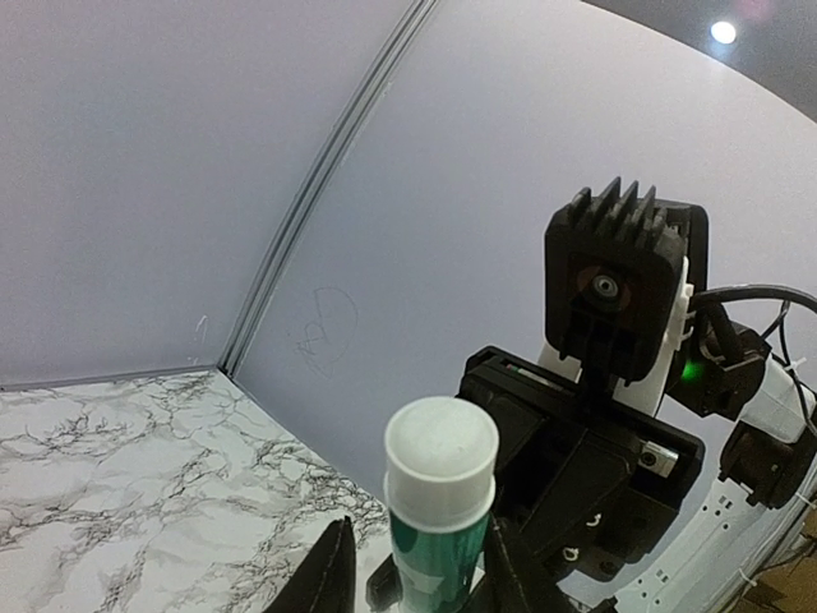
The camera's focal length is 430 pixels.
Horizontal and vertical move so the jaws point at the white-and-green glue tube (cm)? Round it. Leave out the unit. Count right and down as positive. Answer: (+0, -4)
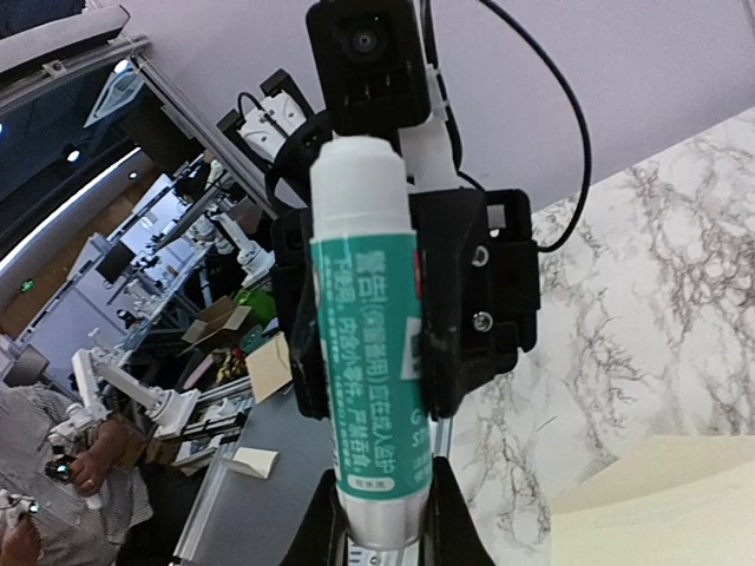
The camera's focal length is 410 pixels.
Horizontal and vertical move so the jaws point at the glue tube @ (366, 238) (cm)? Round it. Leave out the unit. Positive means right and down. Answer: (+0, -6)
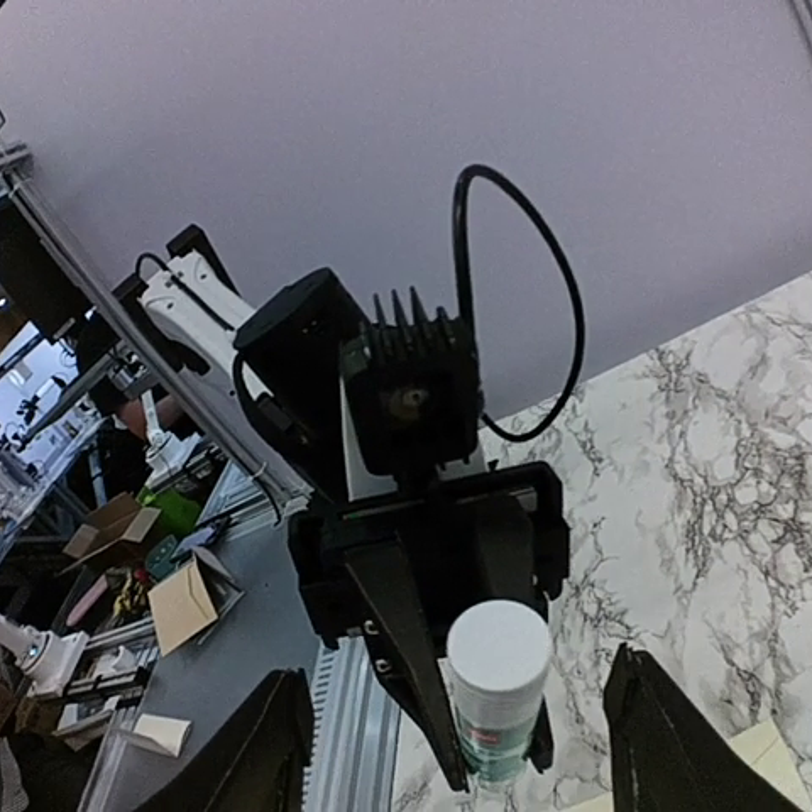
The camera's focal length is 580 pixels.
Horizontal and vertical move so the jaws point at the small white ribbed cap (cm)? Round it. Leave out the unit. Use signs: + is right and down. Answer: (+1, -1)
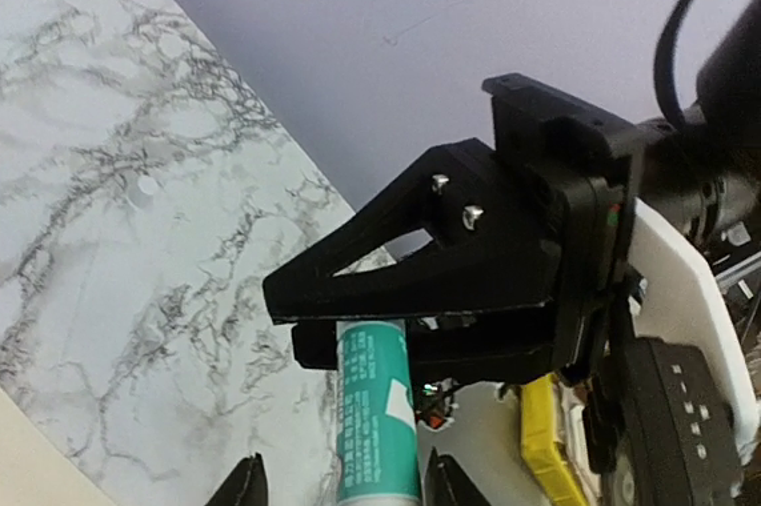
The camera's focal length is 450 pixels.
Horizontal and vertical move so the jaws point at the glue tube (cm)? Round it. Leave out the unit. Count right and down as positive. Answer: (+1, -1)
